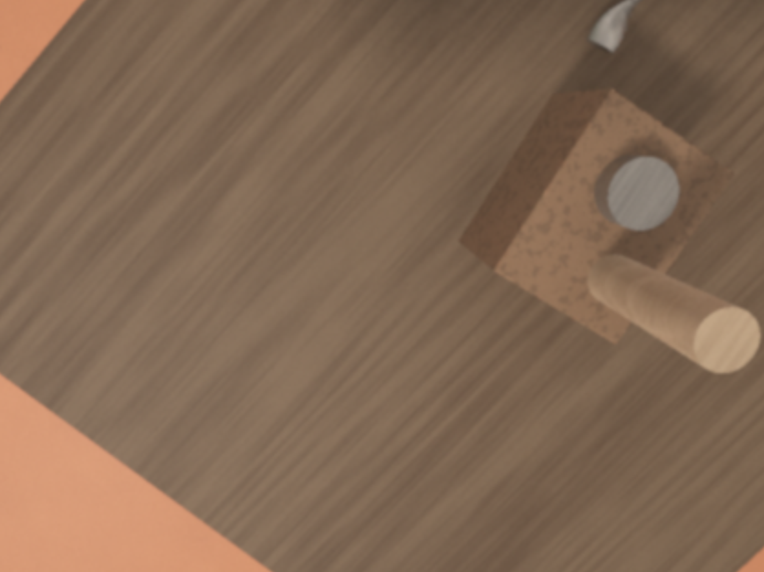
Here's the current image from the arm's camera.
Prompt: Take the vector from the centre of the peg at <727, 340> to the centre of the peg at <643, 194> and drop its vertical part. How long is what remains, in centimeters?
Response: 2.6

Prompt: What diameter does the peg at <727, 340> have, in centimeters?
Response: 1.5

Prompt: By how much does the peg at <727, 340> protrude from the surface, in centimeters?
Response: 5.4

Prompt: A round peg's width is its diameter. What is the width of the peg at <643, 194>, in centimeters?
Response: 2.0

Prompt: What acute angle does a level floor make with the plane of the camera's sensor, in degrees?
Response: 16

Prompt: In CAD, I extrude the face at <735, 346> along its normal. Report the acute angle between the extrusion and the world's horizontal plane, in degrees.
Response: 90

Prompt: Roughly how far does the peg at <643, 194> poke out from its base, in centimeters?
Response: 0.9

